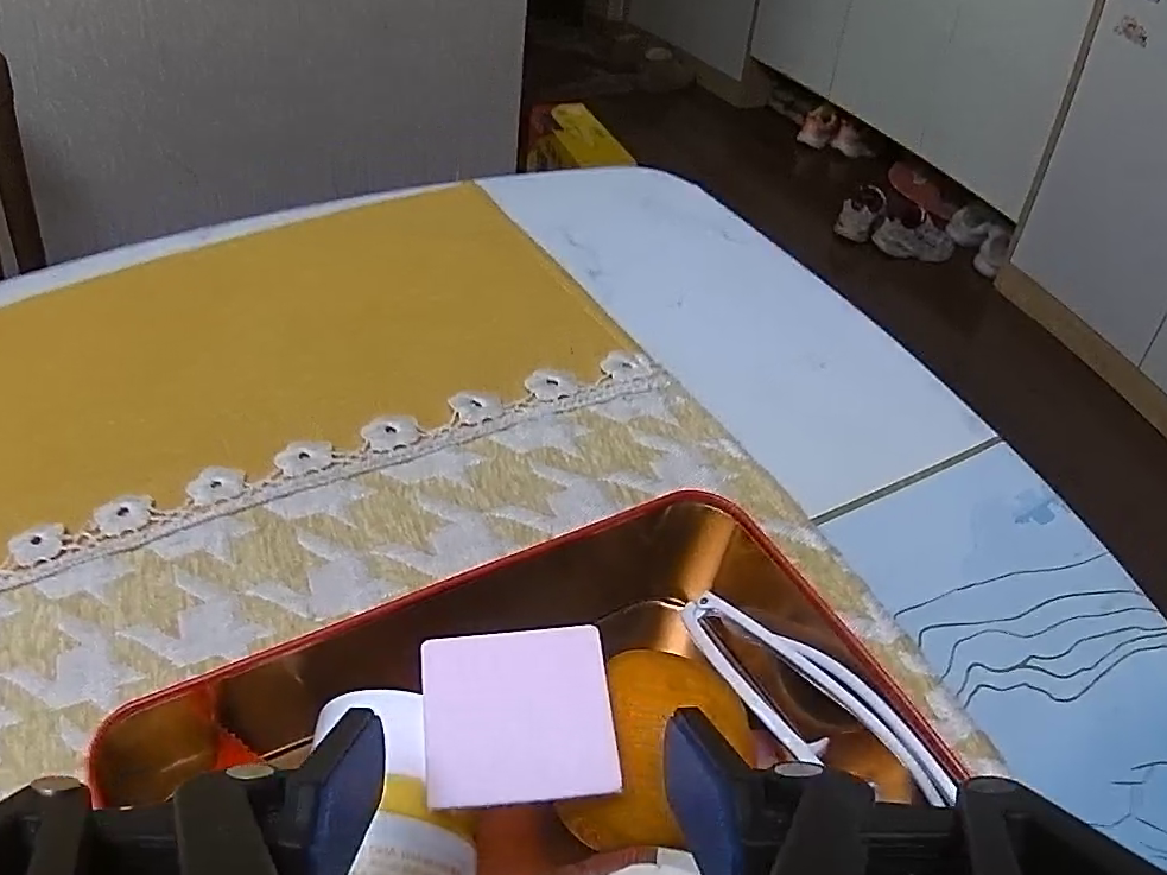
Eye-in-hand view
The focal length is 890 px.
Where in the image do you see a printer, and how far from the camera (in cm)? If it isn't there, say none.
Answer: none
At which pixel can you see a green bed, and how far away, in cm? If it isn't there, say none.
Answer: none
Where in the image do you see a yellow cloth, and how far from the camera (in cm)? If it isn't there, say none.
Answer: (120, 391), 35 centimetres
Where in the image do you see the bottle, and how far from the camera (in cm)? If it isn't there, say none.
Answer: (405, 866), 18 centimetres
